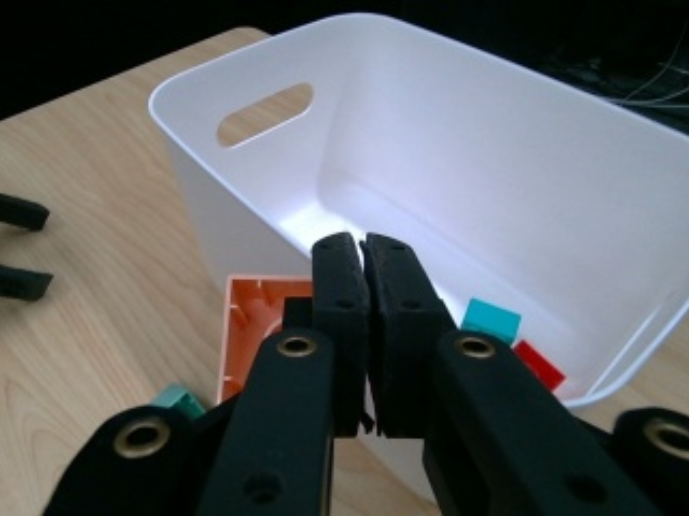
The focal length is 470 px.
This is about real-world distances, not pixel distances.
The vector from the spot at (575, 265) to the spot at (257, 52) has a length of 0.240 metres.
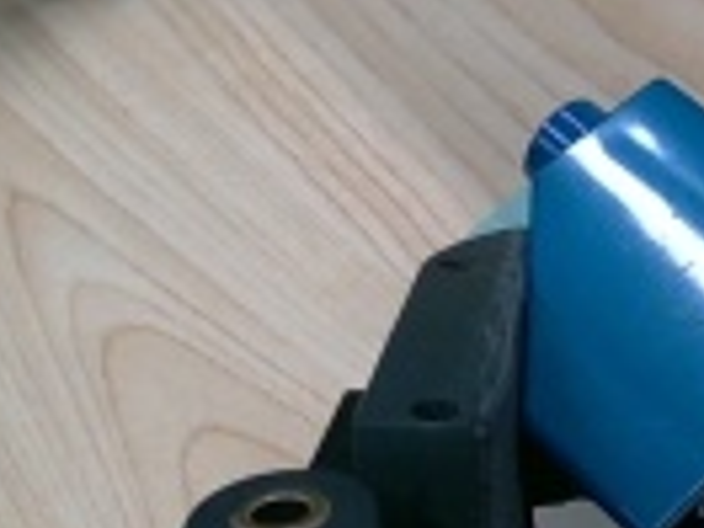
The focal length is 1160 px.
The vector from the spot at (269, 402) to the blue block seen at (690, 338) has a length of 0.121 metres.
